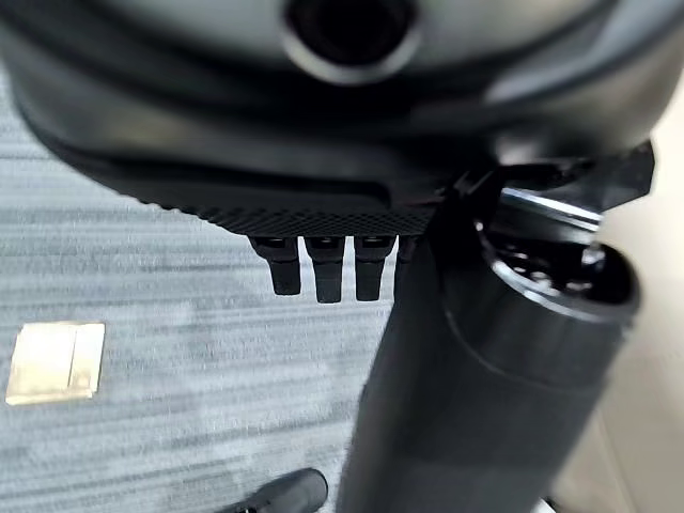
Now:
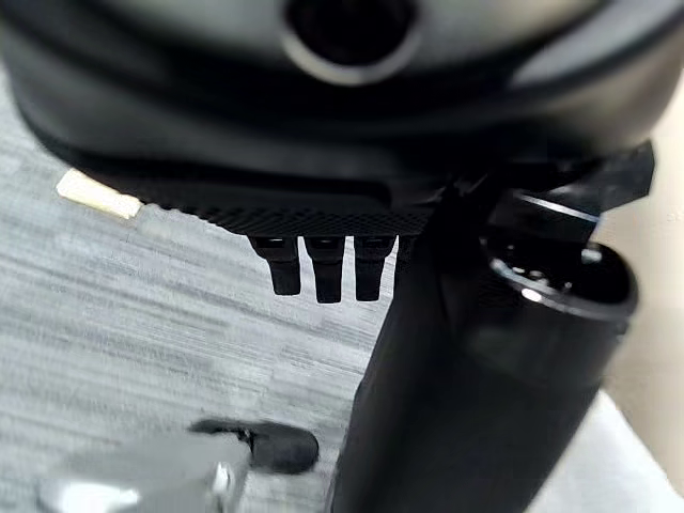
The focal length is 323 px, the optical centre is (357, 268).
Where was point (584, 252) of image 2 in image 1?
on the gripper
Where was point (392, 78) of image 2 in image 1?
on the gripper
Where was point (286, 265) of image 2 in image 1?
on the gripper
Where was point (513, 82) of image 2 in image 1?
on the gripper
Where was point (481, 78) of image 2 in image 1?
on the gripper
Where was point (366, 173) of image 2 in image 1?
on the gripper
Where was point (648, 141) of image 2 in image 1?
on the gripper
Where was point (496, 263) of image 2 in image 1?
on the gripper
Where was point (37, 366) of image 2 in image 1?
out of view
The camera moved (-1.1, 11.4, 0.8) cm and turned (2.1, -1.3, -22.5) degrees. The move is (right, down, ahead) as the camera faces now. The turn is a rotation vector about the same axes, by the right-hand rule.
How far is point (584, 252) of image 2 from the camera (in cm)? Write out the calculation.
In image 1: it moves with the camera, so can't triangulate
Depth ~ 7.2 cm
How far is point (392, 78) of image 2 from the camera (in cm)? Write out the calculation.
In image 1: it moves with the camera, so can't triangulate
Depth ~ 5.0 cm
